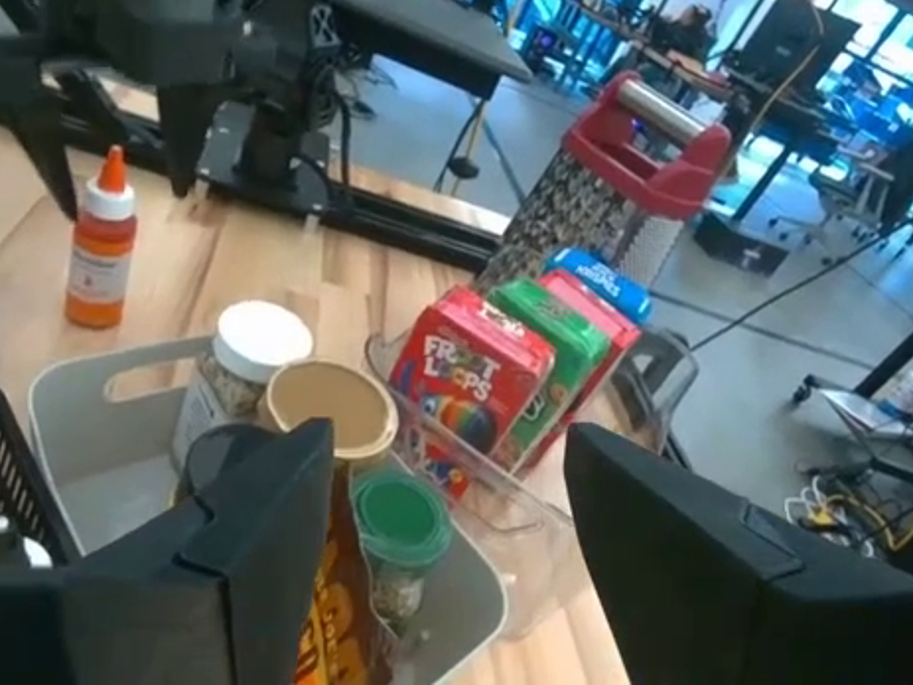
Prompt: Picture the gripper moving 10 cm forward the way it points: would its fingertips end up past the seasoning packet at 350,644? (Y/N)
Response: Y

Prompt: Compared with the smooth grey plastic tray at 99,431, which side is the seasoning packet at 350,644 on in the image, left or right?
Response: Right

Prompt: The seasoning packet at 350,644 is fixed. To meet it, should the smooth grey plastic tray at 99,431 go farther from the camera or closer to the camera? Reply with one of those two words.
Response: Closer

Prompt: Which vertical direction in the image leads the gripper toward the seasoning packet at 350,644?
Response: Down

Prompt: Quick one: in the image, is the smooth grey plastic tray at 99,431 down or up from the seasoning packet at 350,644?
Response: Up

